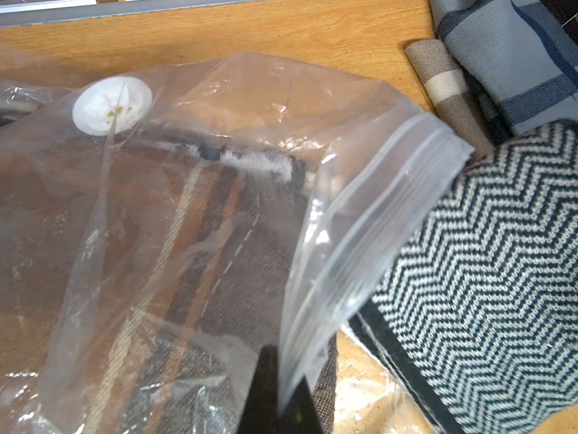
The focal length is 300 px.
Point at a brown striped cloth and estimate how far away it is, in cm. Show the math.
Position in the image: (441, 75)
Endpoints: (435, 106), (469, 88)
Size in pixels = √((469 − 435)² + (106 − 88)²) = 38 px
True size ≈ 5.3 cm
Distance = focal length × true size ÷ size in pixels = 300 × 5.3 ÷ 38 = 41.8 cm
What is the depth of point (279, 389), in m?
0.077
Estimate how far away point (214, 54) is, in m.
0.382
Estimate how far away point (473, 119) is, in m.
0.389
